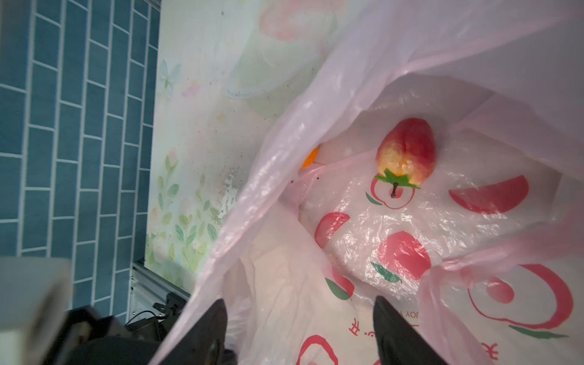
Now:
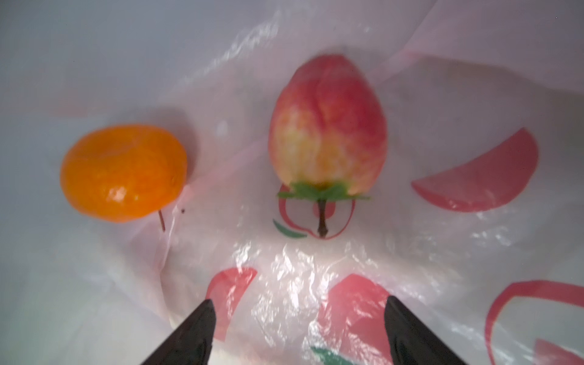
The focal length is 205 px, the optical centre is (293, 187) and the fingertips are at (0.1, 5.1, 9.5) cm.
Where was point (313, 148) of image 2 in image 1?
[398, 159]
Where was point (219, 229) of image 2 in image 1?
[334, 191]
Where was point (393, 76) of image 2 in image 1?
[449, 135]
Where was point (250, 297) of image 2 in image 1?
[342, 229]
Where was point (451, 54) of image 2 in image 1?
[484, 132]
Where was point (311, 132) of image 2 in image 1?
[399, 152]
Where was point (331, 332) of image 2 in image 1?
[384, 257]
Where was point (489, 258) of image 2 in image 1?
[483, 240]
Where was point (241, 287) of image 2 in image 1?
[339, 223]
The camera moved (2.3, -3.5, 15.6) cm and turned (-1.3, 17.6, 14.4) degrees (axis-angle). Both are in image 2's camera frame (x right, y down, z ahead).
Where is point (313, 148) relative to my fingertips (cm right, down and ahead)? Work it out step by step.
Match in image 1: (398, 159)
Lens distortion: small
Corrected for the turn = (398, 159) rotated by (1.3, -17.6, -14.4) degrees = (319, 142)
Disparity in x = 319 − 313 = 6 px, too small to triangulate
Depth by eye ≈ 8.7 cm
Right of the camera ≈ 0.9 cm
Down from the camera ≈ -1.5 cm
From the fingertips = (right, down, depth) − fingertips = (0.9, -1.5, 8.7) − (0.1, 5.1, 9.5) = (0.8, -6.6, -0.8) cm
Between the fingers? no
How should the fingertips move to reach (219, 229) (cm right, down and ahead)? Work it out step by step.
Match in image 1: (334, 191)
Lens distortion: small
Corrected for the turn = (334, 191) rotated by (1.3, -17.6, -14.4) degrees = (270, 184)
Disparity in x = 270 − 219 = 51 px
Pixels from centre = 270 − 293 = -23 px
Depth = (focal length × move right − pixels from centre × move ahead) ÷ disparity = (205 × 2.3 − (-23) × 15.6) ÷ 51 = (471.5 − (-358.8)) ÷ 51 = 830.3 ÷ 51 = 16.3 cm
Right of the camera ≈ -5.9 cm
Down from the camera ≈ 3.1 cm
From the fingertips = (right, down, depth) − fingertips = (-5.9, 3.1, 16.3) − (0.1, 5.1, 9.5) = (-6.0, -2.0, 6.8) cm
Between the fingers? no
